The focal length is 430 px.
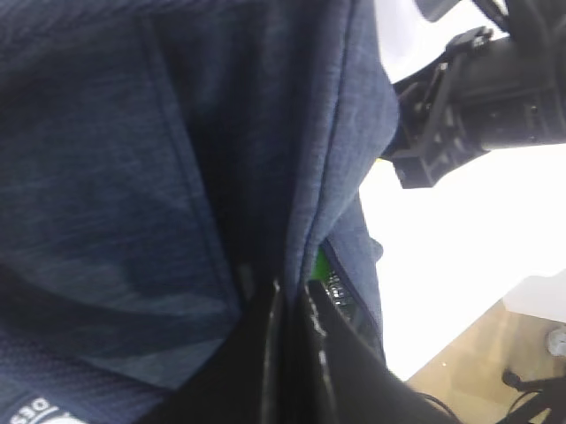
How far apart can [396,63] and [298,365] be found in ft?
1.30

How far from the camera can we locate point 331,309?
9.8 cm

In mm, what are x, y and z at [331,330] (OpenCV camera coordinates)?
(10, 27, 89)

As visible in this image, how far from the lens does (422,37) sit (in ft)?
1.51

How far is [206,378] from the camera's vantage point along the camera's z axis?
7.3 cm

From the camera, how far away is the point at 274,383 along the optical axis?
71 millimetres

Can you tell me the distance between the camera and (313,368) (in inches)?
3.11

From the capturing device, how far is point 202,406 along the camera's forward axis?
6.4 centimetres

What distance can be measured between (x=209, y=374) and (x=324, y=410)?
21 millimetres

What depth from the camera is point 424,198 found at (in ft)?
1.54

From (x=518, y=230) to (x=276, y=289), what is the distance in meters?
0.56

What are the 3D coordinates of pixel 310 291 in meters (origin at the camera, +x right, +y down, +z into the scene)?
(0.007, 0.023, 0.107)

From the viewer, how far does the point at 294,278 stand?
112 mm

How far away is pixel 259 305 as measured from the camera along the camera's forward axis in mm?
100

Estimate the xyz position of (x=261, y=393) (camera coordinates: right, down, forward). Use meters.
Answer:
(-0.003, 0.031, 0.068)
